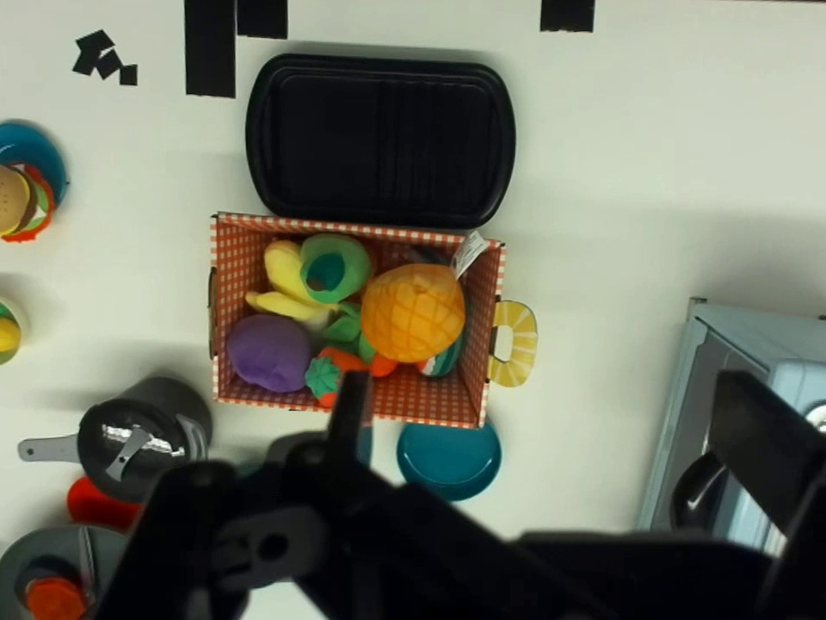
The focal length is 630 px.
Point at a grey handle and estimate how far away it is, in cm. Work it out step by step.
Pixel: (52, 449)
Endpoints: (19, 454), (77, 448)
Size in pixels = √((77 - 19)² + (454 - 448)²) = 58 px
Physical size ≈ 6.2 cm
Depth = focal length · physical size / size in pixels = 630 · 6.2 / 58 = 67.3 cm
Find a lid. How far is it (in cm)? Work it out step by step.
Pixel: (381, 139)
Endpoints: (246, 134), (514, 149)
Size in pixels = √((514 - 246)² + (149 - 134)²) = 268 px
Physical size ≈ 26.0 cm
Depth = focal length · physical size / size in pixels = 630 · 26.0 / 268 = 61.1 cm
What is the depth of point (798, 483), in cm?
12.5
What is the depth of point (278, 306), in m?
0.60
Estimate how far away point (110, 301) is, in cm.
67.8
